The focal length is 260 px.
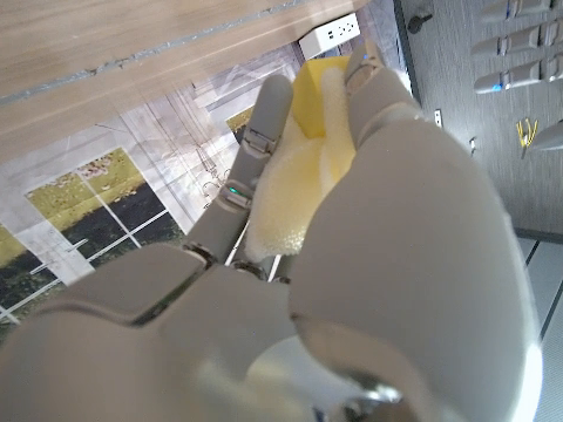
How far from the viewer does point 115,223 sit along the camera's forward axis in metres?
0.511

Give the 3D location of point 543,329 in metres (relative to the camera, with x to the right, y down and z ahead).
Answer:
(1.542, 0.647, 1.314)

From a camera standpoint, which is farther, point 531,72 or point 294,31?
point 294,31

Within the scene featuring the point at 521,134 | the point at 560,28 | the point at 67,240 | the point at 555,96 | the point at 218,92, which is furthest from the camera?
the point at 521,134

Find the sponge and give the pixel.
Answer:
(277, 205)

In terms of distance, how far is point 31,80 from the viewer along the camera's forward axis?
23.0 cm

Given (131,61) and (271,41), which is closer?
(131,61)

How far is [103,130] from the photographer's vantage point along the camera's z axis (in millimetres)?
495

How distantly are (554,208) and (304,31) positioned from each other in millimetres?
2001

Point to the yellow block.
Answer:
(314, 96)

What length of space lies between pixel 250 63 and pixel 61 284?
52.0cm

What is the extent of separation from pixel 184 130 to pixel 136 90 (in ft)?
0.471

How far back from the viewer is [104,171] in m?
0.498

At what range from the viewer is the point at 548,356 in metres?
1.236

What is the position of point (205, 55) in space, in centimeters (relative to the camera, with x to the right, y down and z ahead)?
(-10.2, -20.2, 39.3)

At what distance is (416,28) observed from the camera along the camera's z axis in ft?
5.215

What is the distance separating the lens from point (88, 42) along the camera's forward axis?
214 mm

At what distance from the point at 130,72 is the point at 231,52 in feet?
0.594

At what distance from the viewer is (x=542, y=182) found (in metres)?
1.470
